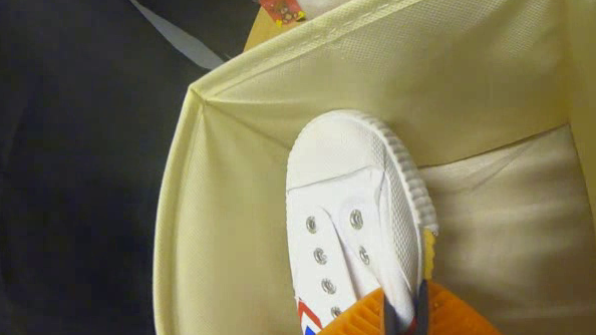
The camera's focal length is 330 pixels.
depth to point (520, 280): 168 mm
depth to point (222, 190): 179 mm
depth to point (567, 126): 160 mm
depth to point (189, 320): 133 mm
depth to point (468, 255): 198 mm
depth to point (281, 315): 180 mm
